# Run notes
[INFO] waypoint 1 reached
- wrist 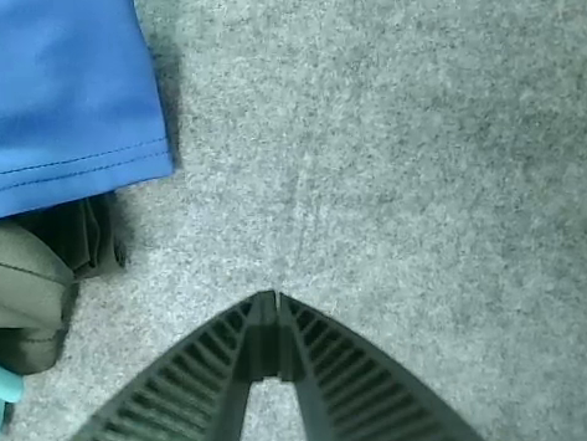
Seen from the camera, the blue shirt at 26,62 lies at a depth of 0.22 m.
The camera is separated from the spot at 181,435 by 0.09 m.
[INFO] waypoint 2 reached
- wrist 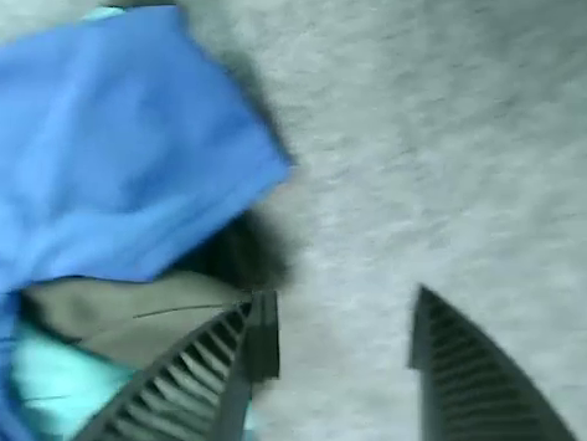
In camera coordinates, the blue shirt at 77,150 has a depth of 0.23 m.
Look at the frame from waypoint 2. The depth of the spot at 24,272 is 0.22 m.
